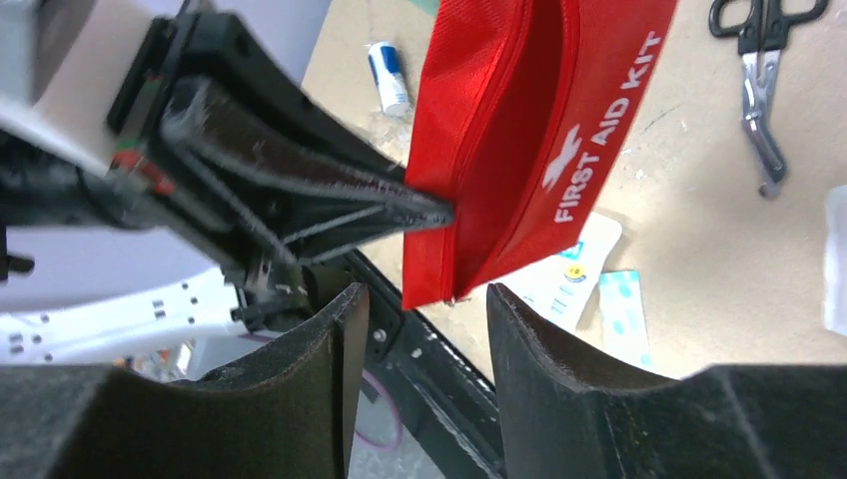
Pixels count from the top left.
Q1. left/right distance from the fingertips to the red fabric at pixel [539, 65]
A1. The horizontal offset in the image from the tool tip to the red fabric is 41 millimetres to the right.

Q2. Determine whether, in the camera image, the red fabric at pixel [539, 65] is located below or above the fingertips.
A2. The red fabric at pixel [539, 65] appears above the fingertips in the camera image.

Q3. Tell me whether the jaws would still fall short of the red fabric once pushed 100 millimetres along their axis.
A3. No.

